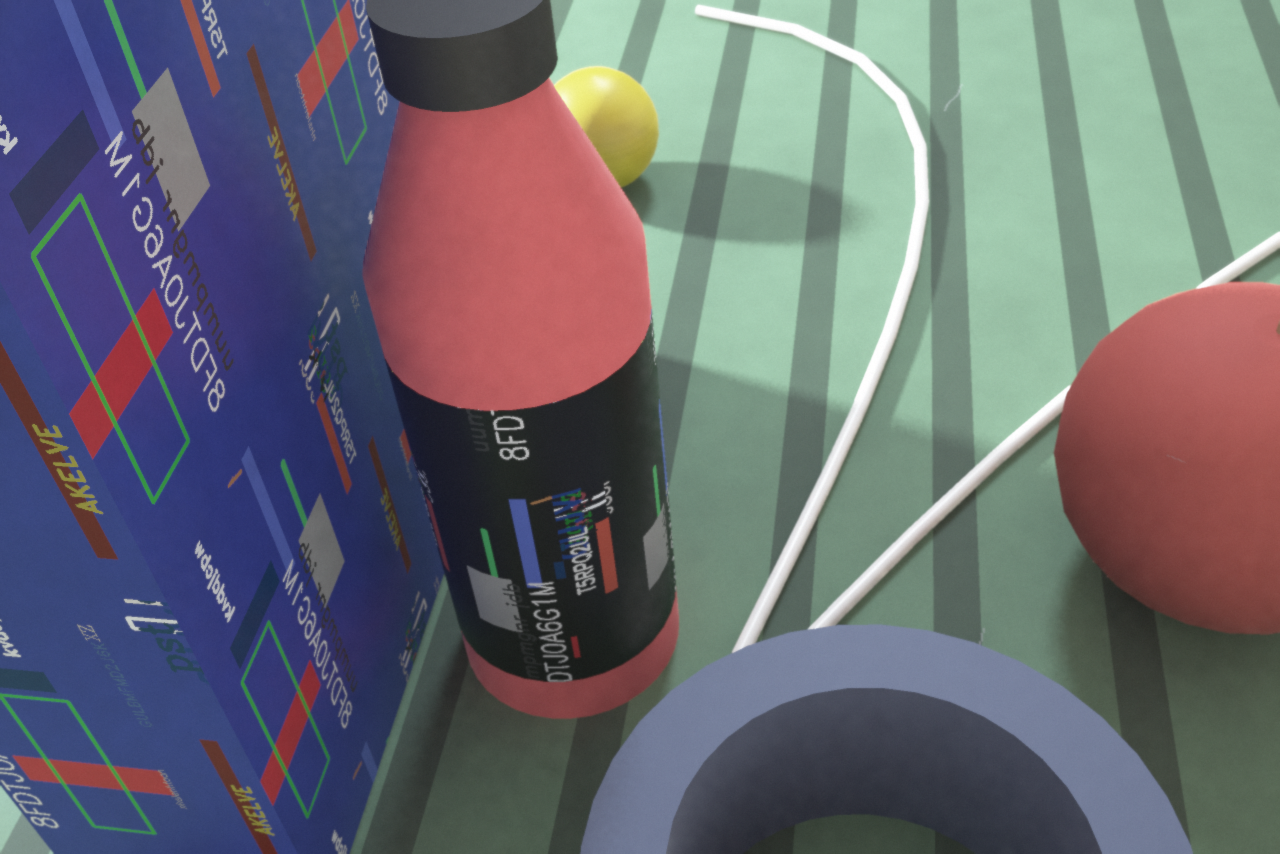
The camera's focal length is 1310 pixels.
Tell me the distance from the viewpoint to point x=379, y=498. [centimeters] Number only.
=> 29.6
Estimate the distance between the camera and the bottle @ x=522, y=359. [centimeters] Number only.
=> 23.4
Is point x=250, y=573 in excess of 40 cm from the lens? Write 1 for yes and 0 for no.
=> 0
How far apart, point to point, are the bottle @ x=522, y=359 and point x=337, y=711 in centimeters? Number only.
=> 9.5
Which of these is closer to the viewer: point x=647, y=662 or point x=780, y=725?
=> point x=780, y=725
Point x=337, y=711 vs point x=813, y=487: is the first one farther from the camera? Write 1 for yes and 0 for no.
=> 0
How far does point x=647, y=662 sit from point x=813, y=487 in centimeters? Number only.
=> 7.8
